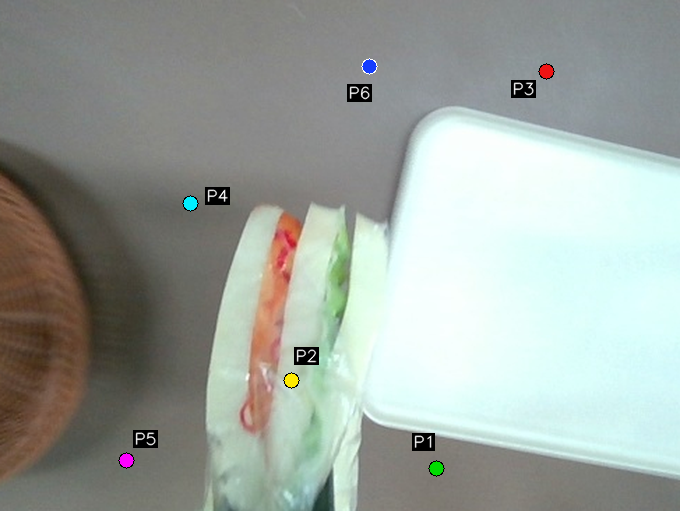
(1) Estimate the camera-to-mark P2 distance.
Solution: 14.5 centimeters
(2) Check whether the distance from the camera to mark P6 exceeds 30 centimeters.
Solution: yes
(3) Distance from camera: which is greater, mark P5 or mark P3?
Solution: mark P5
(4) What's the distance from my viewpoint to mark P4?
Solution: 42.8 centimeters
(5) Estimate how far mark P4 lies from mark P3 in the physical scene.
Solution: 28.9 centimeters
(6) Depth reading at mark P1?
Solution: 47.8 centimeters
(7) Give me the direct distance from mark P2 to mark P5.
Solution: 40.2 centimeters
